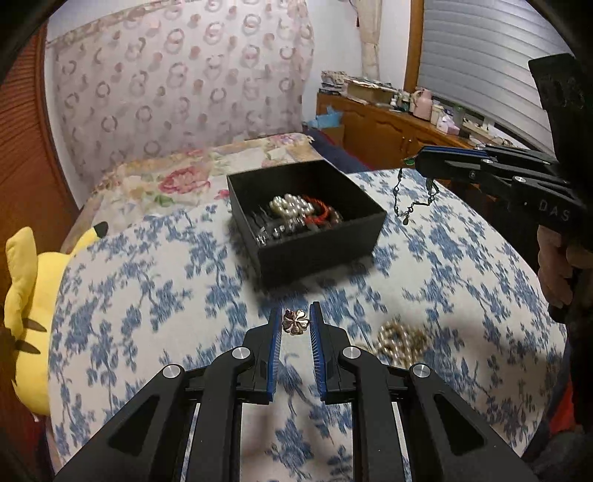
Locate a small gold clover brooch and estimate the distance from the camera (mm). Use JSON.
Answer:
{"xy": [295, 322], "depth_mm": 122}

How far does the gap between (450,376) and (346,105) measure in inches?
79.66

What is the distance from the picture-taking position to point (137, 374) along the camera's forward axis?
5.34 inches

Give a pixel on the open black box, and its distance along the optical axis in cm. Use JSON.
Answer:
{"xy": [319, 245], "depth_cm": 19.1}

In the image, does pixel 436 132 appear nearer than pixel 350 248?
No

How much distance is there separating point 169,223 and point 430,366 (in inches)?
13.06

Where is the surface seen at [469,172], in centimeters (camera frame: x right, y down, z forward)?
(10.2, -4.7, 10.0)

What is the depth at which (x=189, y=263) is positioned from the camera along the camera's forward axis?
22.3 centimetres

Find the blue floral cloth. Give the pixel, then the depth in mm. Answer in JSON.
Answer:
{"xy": [148, 297], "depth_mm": 190}

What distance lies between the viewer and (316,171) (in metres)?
0.28

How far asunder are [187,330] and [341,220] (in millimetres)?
195

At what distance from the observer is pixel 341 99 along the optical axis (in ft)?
5.40

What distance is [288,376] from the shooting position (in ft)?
0.50

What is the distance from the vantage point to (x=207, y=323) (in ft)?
0.59

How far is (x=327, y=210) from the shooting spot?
26.3 centimetres

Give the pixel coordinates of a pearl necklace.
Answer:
(398, 339)

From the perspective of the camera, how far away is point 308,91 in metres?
1.83

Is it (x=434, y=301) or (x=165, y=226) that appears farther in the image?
(x=165, y=226)

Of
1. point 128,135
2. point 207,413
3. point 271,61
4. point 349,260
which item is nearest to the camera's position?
point 207,413

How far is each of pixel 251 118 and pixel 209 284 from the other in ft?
6.69

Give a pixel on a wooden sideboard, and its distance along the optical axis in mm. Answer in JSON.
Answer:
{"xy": [389, 130], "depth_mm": 1359}

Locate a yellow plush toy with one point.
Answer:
[26,308]

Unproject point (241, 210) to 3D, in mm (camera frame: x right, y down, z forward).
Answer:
(-49, -37, 196)
